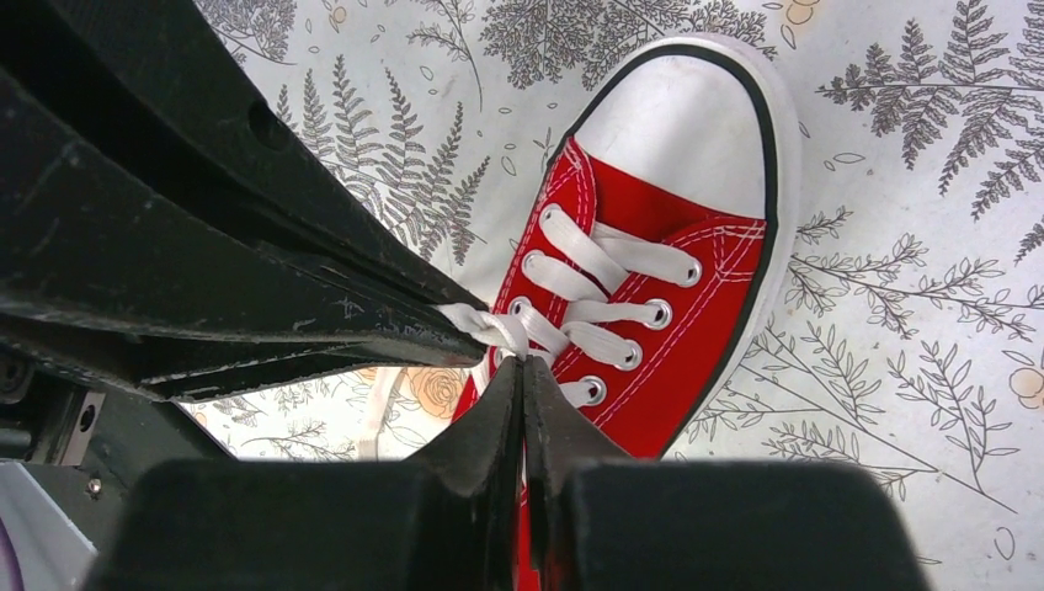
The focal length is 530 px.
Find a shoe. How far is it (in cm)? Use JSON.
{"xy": [646, 271], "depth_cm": 16.5}
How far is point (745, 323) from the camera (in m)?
0.171
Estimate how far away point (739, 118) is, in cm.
15.4
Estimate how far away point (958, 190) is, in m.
0.173
